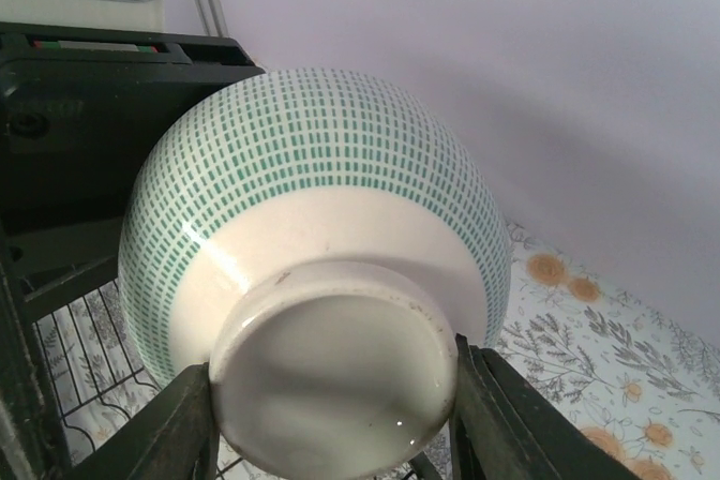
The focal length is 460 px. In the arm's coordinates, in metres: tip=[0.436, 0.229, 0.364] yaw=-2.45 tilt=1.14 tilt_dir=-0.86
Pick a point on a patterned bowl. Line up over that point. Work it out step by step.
Patterned bowl: at (315, 254)
Where the gripper would land: (325, 390)
Offset right in the image: about 0.000 m
Offset up in the image: about 0.016 m
Image right, in the arm's axes = (cos(yaw), sin(yaw)) = (cos(-2.45), sin(-2.45)) = (-0.770, -0.638)
Image up, in the arm's axes = (-sin(yaw), cos(yaw)) = (0.638, -0.770)
Move = offset right * image right + offset up * image up = 0.000 * (-0.770, -0.638) + 0.016 * (0.638, -0.770) = (0.010, -0.012) m
Target = tip + move = (0.436, 0.229) + (0.010, -0.012) = (0.446, 0.217) m
Distance to move = sqrt(0.010^2 + (-0.012)^2) = 0.016 m
Lined up before the move (within 0.02 m)? 0.016 < 0.02, so yes
